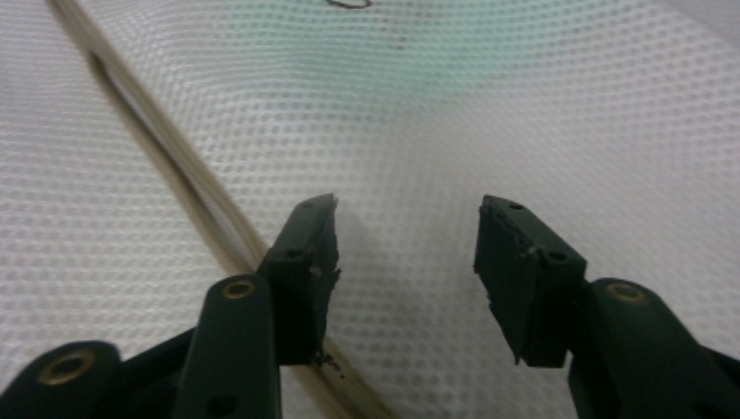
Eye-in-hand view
Tell which is farther away: point (524, 243) or point (430, 308).
A: point (524, 243)
B: point (430, 308)
B: point (430, 308)

Tell which is farther away: point (686, 364) or point (150, 262).
A: point (686, 364)
B: point (150, 262)
B: point (150, 262)

Tell which is farther away: point (534, 247) or point (412, 231).
A: point (534, 247)
B: point (412, 231)
B: point (412, 231)

how far away is the strap located at (175, 166) from the camera in this shot
A: 150 millimetres
B: 275 millimetres
A: 150 millimetres

